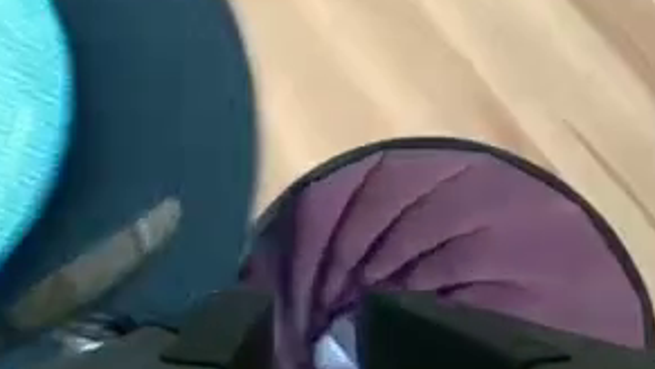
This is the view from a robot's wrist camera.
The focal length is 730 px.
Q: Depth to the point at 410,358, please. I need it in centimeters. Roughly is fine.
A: 8
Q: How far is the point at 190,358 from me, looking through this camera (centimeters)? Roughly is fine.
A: 6
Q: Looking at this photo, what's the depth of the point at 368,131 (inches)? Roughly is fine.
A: 14
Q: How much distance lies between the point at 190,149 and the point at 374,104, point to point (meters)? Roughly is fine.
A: 0.09
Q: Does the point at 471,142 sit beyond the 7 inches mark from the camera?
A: Yep.
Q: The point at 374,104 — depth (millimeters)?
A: 361
